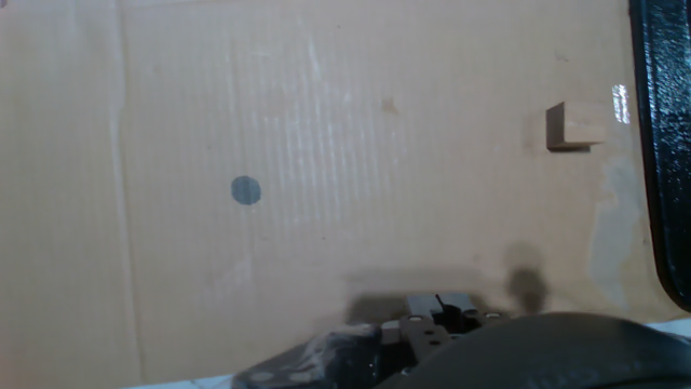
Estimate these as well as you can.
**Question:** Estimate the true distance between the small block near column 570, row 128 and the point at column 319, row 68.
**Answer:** The actual distance between the small block near column 570, row 128 and the point at column 319, row 68 is close to 0.185 metres.

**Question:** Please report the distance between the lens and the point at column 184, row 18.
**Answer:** Seen from the camera, the point at column 184, row 18 lies at a depth of 0.363 metres.

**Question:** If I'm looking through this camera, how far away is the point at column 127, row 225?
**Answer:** The camera is separated from the point at column 127, row 225 by 0.356 metres.

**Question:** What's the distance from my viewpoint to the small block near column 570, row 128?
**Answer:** The small block near column 570, row 128 appears at a camera distance of 0.343 metres.

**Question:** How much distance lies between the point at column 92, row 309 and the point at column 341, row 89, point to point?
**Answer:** Measured point to point, the point at column 92, row 309 and the point at column 341, row 89 are 0.241 metres apart.

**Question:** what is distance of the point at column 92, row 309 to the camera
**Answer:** The range from the camera to the point at column 92, row 309 is 0.352 metres.

